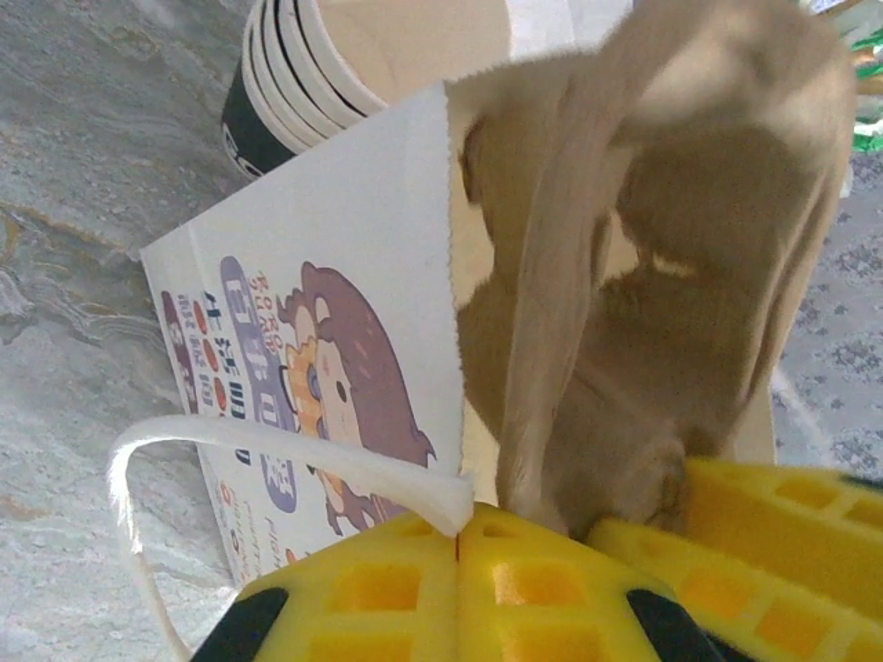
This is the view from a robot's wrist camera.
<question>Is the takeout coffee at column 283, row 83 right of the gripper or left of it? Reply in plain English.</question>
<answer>Measured against the claw, the takeout coffee at column 283, row 83 lies left.</answer>
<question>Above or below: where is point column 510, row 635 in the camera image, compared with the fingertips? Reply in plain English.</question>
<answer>Point column 510, row 635 appears below the fingertips in the camera image.</answer>
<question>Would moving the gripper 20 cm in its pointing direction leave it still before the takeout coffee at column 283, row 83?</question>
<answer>No.</answer>
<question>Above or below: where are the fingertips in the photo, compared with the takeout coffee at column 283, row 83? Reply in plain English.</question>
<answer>In the photo, the fingertips are below the takeout coffee at column 283, row 83.</answer>
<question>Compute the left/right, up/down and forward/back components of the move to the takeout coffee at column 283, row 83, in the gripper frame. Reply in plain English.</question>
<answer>In the end effector's own frame, reaching the takeout coffee at column 283, row 83 takes a move of 6.8 cm to the left, 6.9 cm up and 16.5 cm forward.</answer>
